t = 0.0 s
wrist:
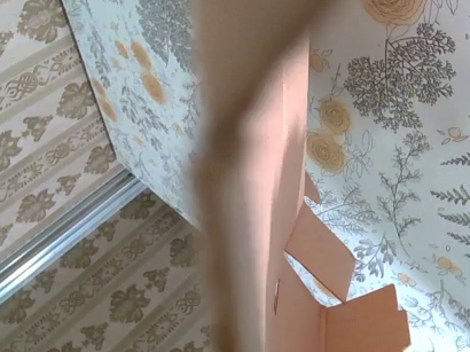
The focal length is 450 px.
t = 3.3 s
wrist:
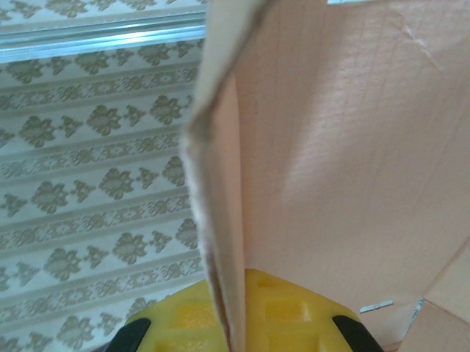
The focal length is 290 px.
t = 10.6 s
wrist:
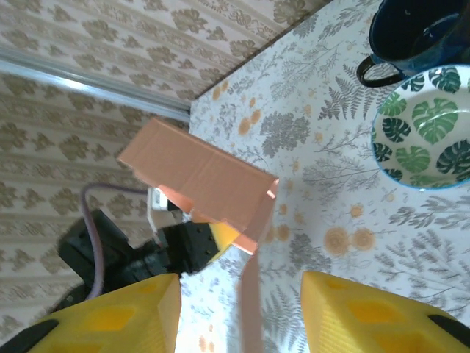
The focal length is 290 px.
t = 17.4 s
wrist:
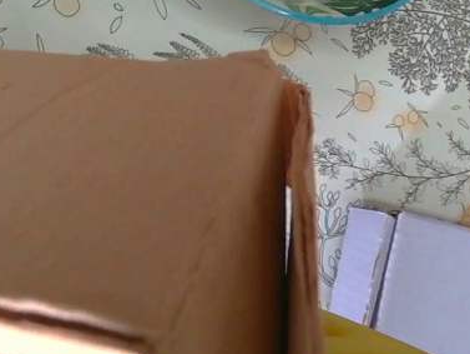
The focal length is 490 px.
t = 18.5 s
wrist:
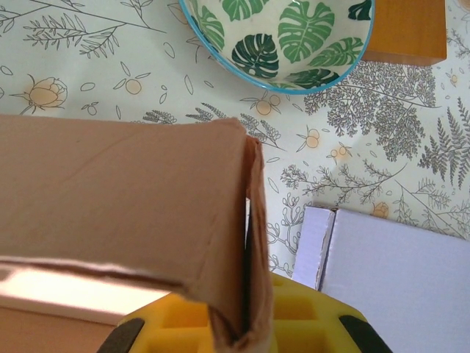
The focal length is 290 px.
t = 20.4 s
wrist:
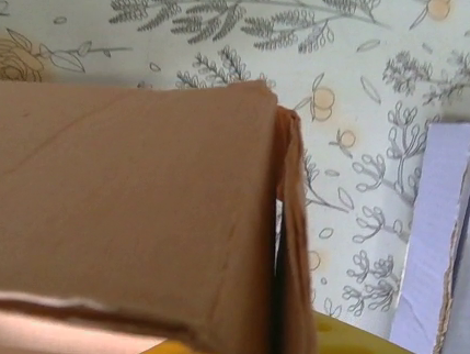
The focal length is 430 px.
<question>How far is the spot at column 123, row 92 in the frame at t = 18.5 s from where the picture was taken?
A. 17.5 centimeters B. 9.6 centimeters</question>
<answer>A</answer>
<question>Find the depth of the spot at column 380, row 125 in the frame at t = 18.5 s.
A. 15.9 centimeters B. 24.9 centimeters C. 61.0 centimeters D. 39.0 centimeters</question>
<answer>B</answer>
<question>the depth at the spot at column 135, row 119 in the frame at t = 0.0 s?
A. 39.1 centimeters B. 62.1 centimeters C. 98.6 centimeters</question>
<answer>B</answer>
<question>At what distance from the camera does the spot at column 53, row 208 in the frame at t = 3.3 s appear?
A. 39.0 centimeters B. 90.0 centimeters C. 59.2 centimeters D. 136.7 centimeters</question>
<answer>C</answer>
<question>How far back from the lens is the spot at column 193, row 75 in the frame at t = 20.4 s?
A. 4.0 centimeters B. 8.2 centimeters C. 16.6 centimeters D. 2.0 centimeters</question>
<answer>C</answer>
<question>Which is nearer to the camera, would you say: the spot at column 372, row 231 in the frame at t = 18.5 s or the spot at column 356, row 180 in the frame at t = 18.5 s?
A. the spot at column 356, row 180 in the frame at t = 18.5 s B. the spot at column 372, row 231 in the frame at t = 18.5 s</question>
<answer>B</answer>
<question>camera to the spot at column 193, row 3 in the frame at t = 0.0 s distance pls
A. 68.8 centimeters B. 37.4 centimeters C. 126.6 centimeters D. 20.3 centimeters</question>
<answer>B</answer>
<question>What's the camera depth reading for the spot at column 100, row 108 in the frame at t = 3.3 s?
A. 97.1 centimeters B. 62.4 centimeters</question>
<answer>B</answer>
